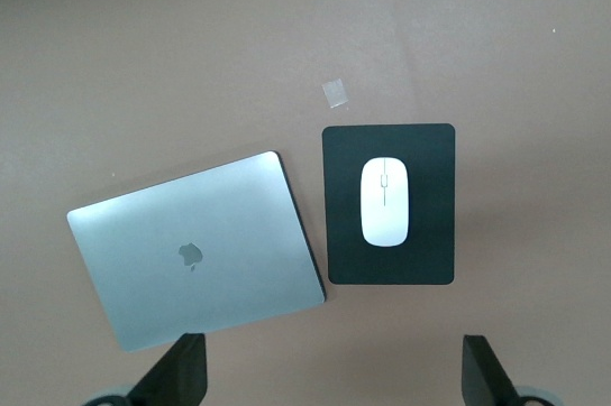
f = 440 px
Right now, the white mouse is 38 centimeters from the gripper tips.
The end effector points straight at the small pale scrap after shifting 2 centimeters to the left and 14 centimeters up.
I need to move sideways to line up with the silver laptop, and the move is 20 centimeters to the left.
